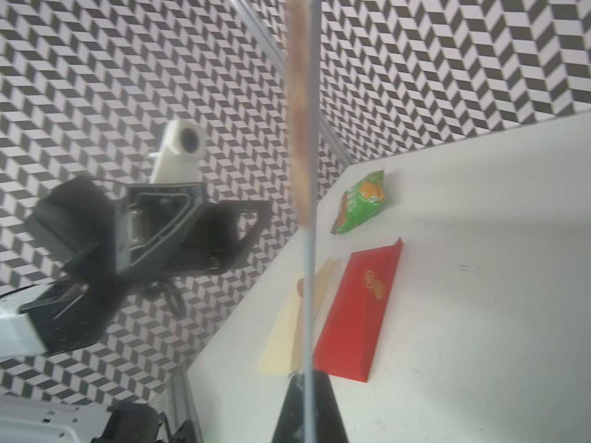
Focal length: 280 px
Q: What's the distance from my viewpoint to point x=499, y=137?
A: 0.468 m.
Q: Is point x=116, y=344 nearer to the camera than the envelope at x=360, y=314, or the other way round?
A: The envelope at x=360, y=314.
Q: Can you tell me which is farther away, point x=154, y=198 or point x=107, y=31?
A: Point x=107, y=31.
Q: Quick one: point x=470, y=177 nearer the lens than point x=362, y=313? Reply YES or NO.
A: NO.
Q: Less than 0.2 m between the lens and point x=434, y=247? Reply YES or NO.
A: NO.
Q: How distant is point x=470, y=177 from the envelope at x=360, y=314?
A: 0.275 m.
Q: Between point x=434, y=247 and point x=107, y=31, what's the distance?
A: 0.728 m.
